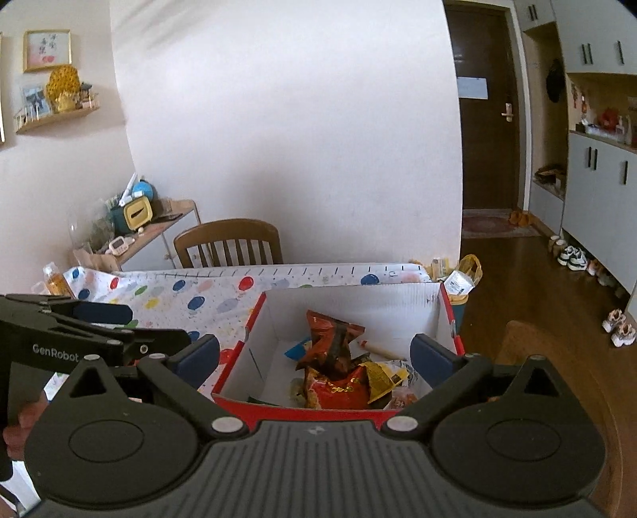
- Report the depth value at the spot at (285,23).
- ~90.7 cm
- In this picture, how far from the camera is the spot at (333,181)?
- ~122.6 cm
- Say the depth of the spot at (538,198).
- ~208.6 cm
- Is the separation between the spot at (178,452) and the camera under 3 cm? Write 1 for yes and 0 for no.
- 0
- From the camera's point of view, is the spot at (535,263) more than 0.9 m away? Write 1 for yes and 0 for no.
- 1
